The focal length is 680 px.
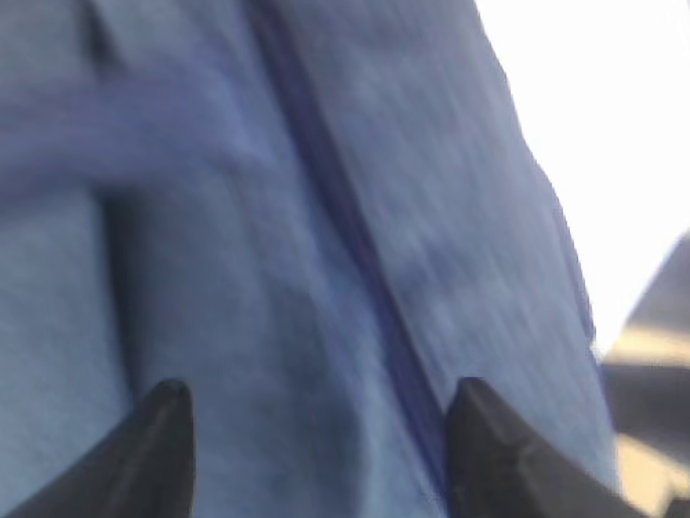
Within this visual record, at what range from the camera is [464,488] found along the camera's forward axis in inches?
4.28

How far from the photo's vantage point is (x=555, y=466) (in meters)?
0.090

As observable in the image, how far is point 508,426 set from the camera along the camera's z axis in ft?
0.328

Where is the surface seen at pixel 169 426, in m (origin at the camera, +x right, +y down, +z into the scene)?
(-0.026, 0.024, 0.099)

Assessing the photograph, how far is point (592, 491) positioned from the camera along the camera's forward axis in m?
0.084

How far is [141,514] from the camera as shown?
0.282 feet

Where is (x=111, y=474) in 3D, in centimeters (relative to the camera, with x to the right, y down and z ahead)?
(-2.9, 2.7, 8.4)

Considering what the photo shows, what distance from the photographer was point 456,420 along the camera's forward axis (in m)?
0.112

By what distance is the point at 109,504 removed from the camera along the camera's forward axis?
0.254ft

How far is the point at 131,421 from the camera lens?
9.6 centimetres

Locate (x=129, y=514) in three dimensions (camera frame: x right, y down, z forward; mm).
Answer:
(-26, 30, 81)

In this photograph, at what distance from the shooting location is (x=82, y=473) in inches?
3.34
